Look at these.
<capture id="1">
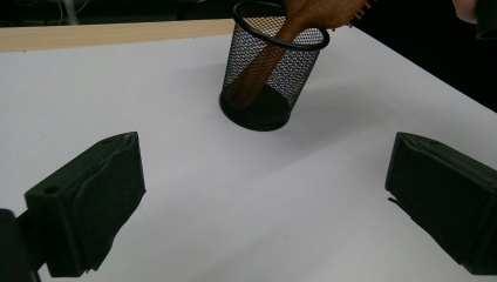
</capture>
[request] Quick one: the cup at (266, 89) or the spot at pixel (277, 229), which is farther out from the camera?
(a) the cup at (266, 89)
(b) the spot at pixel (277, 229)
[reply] a
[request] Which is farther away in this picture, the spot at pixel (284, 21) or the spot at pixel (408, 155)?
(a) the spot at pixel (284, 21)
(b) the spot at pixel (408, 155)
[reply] a
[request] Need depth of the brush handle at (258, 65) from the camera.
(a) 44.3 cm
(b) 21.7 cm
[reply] b
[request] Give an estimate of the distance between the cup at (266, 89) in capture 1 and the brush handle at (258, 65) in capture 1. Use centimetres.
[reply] 2.4 cm
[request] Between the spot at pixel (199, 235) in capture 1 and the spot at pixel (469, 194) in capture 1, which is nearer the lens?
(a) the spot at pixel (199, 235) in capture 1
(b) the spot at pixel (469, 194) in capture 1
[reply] b
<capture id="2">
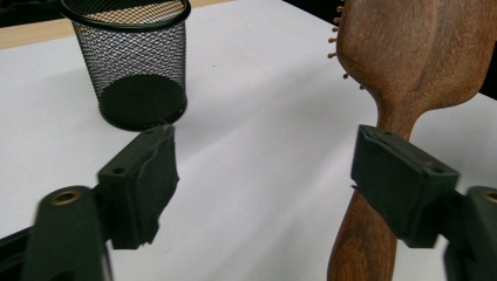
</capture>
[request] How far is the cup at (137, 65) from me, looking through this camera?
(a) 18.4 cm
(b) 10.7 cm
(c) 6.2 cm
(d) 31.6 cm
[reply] a
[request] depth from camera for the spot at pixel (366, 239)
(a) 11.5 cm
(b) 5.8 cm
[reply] a
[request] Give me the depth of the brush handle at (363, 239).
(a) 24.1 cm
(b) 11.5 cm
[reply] b
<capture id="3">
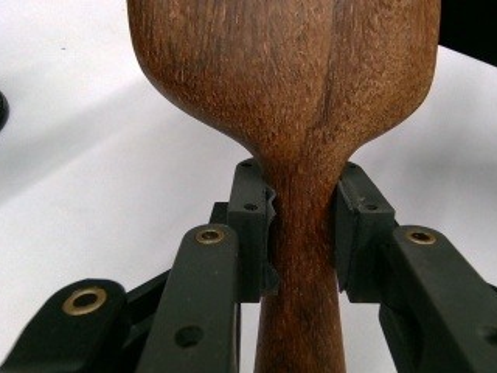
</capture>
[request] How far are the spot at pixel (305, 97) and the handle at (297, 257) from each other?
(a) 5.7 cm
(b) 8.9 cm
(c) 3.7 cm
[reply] c
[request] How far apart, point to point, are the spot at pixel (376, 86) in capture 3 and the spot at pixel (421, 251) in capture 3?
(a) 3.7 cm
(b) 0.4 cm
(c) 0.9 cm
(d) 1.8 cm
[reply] a
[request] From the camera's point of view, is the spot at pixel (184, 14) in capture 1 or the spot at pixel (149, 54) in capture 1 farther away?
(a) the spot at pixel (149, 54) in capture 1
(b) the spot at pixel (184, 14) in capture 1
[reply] b
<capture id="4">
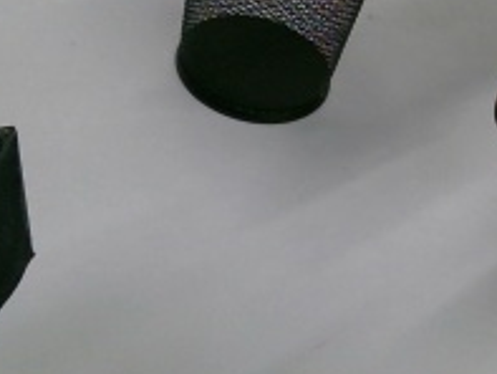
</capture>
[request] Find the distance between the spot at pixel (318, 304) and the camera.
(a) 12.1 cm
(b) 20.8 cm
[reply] b
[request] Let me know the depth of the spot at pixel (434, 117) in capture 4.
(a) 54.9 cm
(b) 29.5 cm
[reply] b
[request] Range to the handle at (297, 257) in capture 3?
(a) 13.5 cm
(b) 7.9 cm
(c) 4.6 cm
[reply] b
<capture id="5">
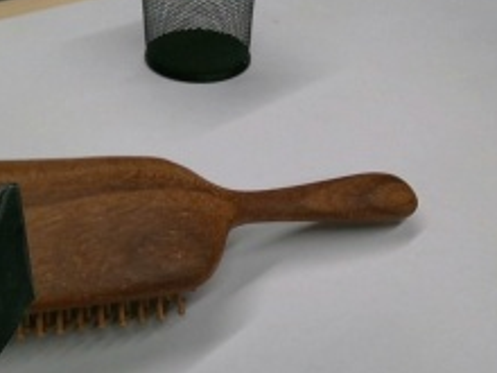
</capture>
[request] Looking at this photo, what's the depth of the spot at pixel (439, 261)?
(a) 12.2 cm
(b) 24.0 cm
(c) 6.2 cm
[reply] b
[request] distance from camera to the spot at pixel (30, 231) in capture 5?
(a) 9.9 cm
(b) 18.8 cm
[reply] b
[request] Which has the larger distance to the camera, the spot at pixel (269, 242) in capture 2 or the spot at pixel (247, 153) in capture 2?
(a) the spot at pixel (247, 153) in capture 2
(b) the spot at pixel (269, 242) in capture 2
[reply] a
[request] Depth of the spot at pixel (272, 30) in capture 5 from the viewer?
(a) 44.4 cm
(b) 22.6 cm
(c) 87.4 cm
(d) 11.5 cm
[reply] a
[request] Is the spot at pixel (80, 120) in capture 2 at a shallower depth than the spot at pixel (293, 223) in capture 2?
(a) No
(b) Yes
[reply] a
